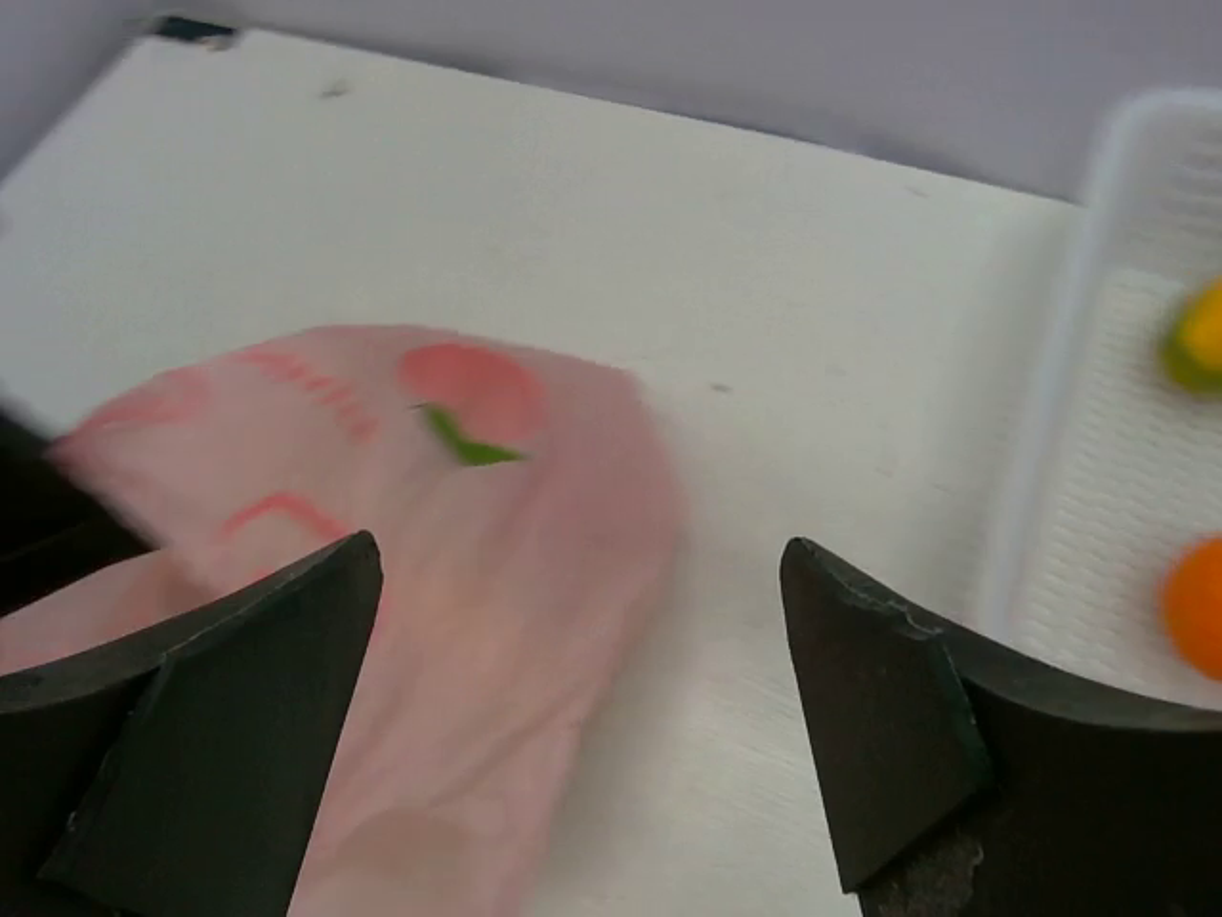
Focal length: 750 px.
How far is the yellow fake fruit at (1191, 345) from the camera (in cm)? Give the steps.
Physical size ≈ 4.9 cm
Edges: (1191, 298), (1191, 390)
Size in pixels = 390 − 298 = 92 px
Depth = focal length × physical size ÷ size in pixels = 750 × 4.9 ÷ 92 = 39.9 cm
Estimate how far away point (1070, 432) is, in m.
0.43
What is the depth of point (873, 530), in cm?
42.6
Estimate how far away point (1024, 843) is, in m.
0.07
